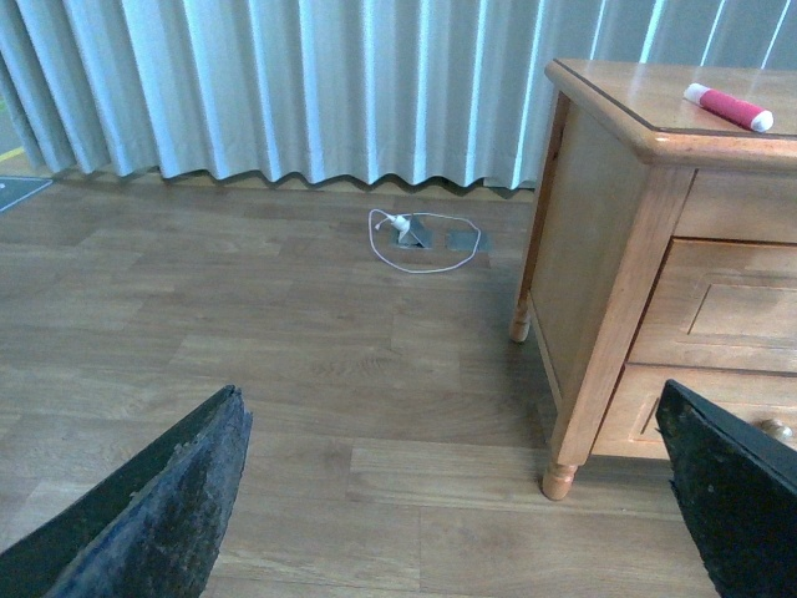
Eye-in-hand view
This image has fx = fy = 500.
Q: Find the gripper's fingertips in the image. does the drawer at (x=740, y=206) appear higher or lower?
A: In the image, the drawer at (x=740, y=206) appears higher than the gripper's fingertips.
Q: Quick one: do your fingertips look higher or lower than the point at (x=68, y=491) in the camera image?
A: The fingertips are higher in the camera image.
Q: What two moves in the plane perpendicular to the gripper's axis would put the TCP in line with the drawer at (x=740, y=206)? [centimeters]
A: Move 28.9 centimeters to the right and 7.2 centimeters down.
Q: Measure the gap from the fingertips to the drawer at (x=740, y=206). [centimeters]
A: 44.9 centimeters in a straight line.
